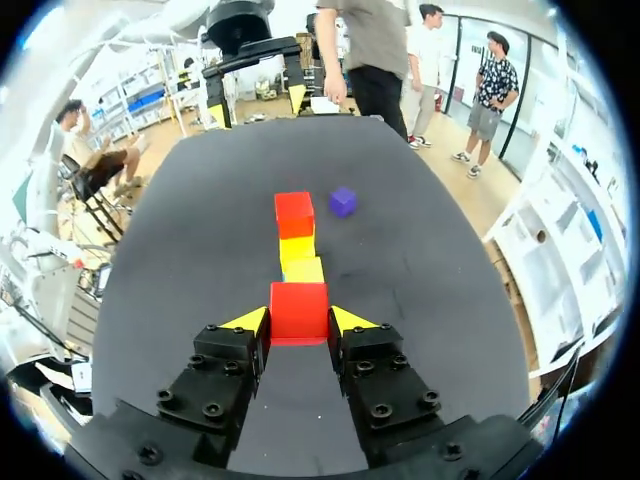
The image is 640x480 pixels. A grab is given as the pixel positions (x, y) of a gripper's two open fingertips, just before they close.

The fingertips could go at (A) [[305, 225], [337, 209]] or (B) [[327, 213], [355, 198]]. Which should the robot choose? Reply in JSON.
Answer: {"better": "B", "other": "finger_hits_object"}

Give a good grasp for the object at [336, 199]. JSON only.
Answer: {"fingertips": [[317, 212], [366, 203]]}

